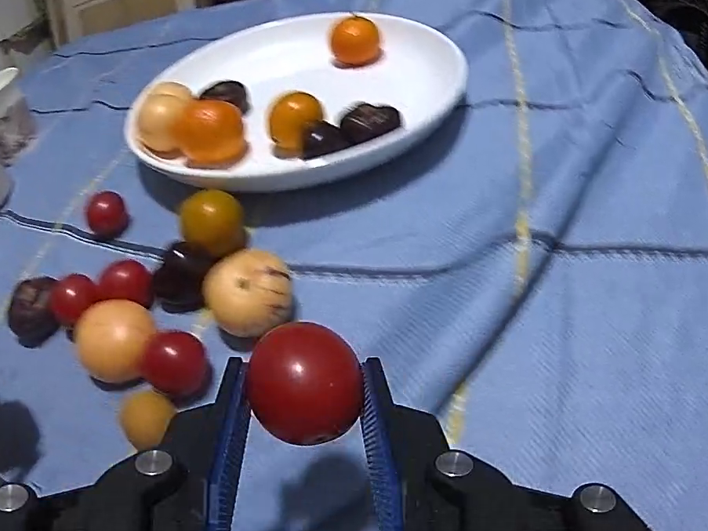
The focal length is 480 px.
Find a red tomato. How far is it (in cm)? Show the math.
Pixel: (304, 383)
Edges: (304, 322), (304, 445)
Span in the image = 445 - 322 = 123 px
Actual span ≈ 2.9 cm
Distance from the camera = focal length * actual span / span in the image = 480 * 2.9 / 123 = 11.3 cm
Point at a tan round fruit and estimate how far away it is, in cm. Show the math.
Pixel: (248, 291)
Edges: (212, 314), (288, 270)
Span in the image = sqrt((288 - 212)^2 + (314 - 270)^2) = 88 px
Actual span ≈ 4.0 cm
Distance from the camera = focal length * actual span / span in the image = 480 * 4.0 / 88 = 21.8 cm
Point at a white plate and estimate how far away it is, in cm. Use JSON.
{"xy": [418, 75], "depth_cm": 35.2}
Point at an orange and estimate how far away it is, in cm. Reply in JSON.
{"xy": [352, 40], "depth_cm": 37.1}
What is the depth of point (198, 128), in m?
0.30
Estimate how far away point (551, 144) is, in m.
0.27
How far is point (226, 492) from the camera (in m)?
0.08
